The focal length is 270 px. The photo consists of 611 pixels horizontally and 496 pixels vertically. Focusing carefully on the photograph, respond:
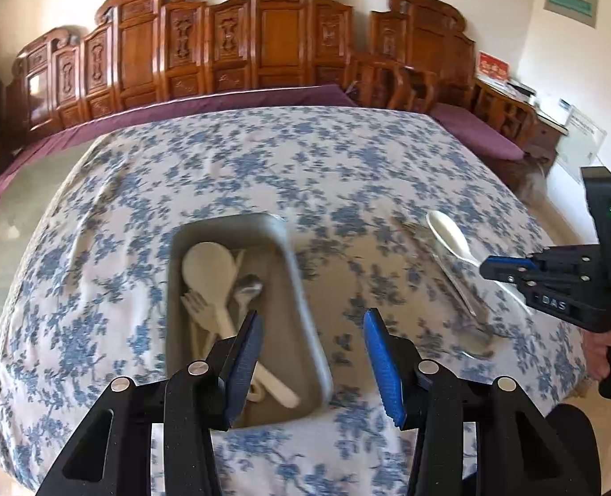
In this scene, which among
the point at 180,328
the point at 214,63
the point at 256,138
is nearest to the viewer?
the point at 180,328

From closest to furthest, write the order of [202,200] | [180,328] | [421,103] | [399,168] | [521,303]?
[180,328] → [521,303] → [202,200] → [399,168] → [421,103]

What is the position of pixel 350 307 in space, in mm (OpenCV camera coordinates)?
(47, 63, 283)

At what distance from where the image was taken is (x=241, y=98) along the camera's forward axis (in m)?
1.020

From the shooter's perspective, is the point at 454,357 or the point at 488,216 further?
the point at 488,216

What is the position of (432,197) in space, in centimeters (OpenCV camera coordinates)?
(21.7, -8.6, 42.9)

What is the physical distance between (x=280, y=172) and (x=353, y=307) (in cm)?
26.4

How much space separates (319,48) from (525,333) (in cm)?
136.5

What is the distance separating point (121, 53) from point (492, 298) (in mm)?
1645

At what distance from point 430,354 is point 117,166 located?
24.52 inches

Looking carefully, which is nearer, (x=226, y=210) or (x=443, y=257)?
(x=443, y=257)

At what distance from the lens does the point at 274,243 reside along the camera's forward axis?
0.318 meters

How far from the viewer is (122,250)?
312 millimetres

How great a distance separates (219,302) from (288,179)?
237 millimetres

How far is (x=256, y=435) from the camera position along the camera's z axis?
0.626 feet

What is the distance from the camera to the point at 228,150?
1.596ft

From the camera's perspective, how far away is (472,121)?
1.081 metres

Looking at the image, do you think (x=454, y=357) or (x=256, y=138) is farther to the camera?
(x=256, y=138)

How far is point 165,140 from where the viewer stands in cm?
51.9

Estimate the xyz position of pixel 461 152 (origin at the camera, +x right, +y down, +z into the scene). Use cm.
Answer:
(39.3, -24.2, 57.8)

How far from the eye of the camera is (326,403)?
0.212 meters

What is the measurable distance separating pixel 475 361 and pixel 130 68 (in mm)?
1600

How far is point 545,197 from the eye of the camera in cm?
130.4
